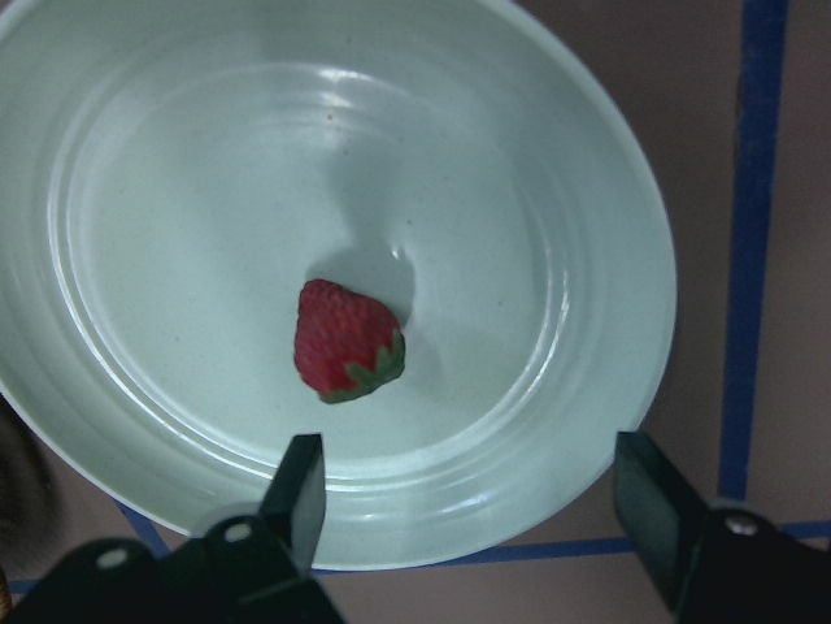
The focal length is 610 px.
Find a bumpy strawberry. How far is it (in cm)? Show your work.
Pixel: (347, 338)
Opposite edges: (295, 341), (403, 341)
Span in pixels = 403 - 295 = 108 px
Physical span ≈ 3.1 cm
Distance = focal length · physical span / span in pixels = 610 · 3.1 / 108 = 17.5 cm
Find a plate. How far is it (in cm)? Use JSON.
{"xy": [205, 156], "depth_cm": 16.3}
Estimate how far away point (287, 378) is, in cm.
20.1
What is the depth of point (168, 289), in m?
0.19
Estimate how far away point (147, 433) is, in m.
0.21
